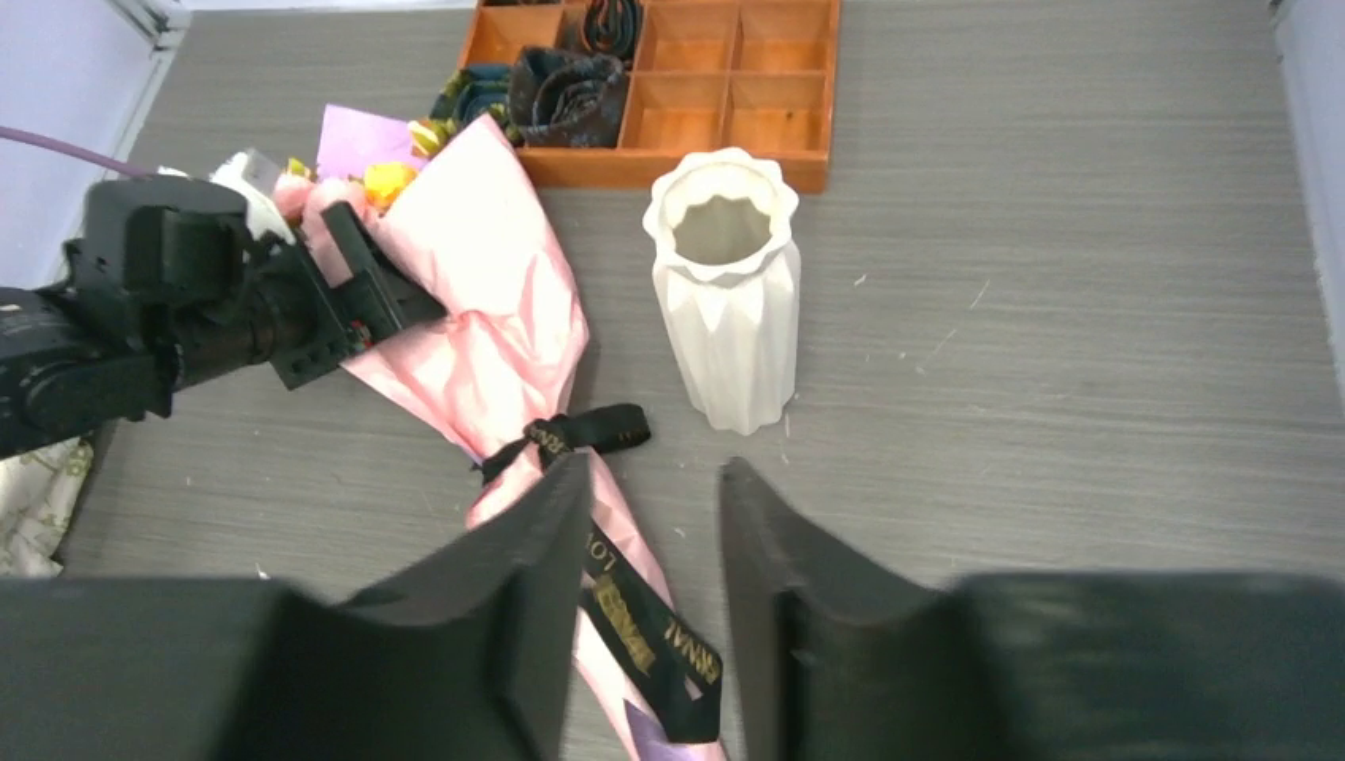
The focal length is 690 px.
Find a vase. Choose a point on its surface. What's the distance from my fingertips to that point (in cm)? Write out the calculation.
Where the fingertips would meet: pixel (650, 472), depth ≈ 14.9 cm
Vase: pixel (725, 202), depth ≈ 34.5 cm
Ahead = object depth - fingertip depth = 34.5 - 14.9 = 19.6 cm
Right of the fingertips ≈ 3.4 cm
Down from the fingertips ≈ -11.2 cm
Distance = sqrt(ahead^2 + right^2 + down^2) = sqrt(19.6^2 + 3.4^2 + (-11.2)^2) = 22.8 cm
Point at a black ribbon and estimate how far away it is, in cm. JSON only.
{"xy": [665, 657], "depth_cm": 40.4}
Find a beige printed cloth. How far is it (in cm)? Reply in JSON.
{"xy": [43, 474], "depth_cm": 54.9}
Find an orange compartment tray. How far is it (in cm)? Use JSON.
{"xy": [735, 56], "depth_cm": 62.3}
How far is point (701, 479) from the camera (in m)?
0.520
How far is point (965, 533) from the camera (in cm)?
48.0
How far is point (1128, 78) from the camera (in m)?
0.586
